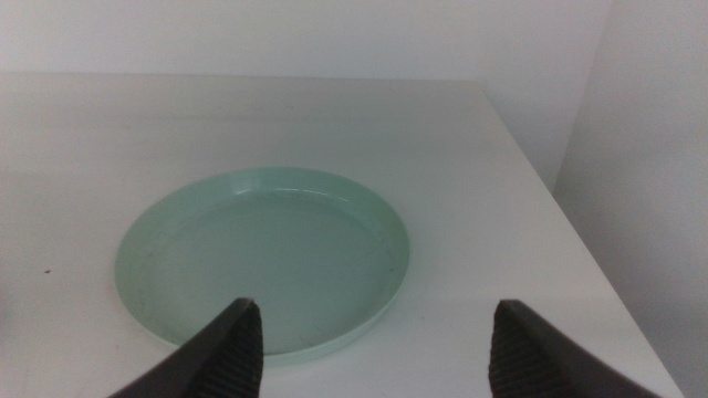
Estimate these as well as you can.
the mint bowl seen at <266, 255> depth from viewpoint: 34.2 cm
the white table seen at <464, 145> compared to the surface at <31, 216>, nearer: the surface at <31, 216>
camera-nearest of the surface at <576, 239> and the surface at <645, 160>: the surface at <576, 239>
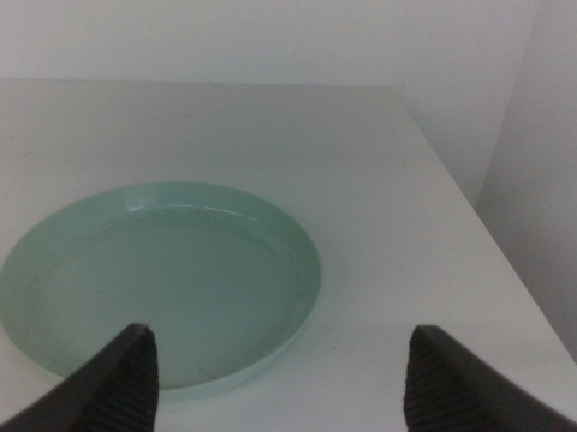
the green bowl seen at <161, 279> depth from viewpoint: 33.5 cm
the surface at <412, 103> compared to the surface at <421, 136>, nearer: the surface at <421, 136>
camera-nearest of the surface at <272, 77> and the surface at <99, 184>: the surface at <99, 184>
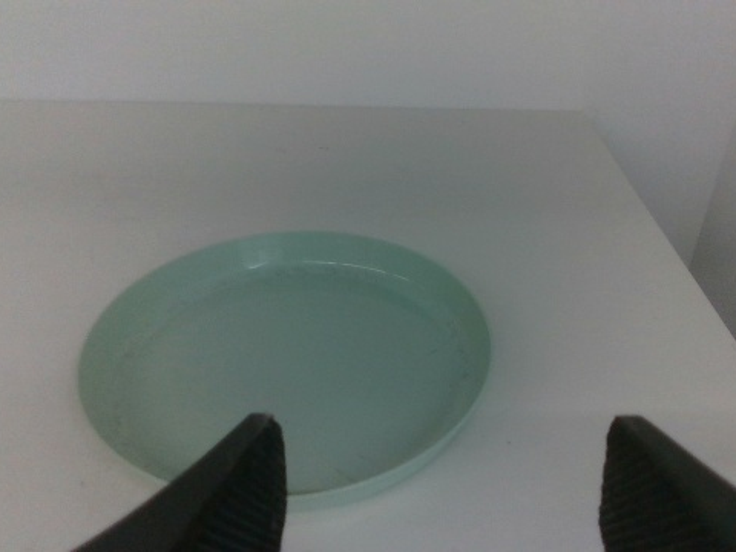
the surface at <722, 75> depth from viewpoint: 59.9 cm
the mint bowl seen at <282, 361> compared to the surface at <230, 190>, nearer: the mint bowl seen at <282, 361>
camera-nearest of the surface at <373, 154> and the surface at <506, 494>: the surface at <506, 494>
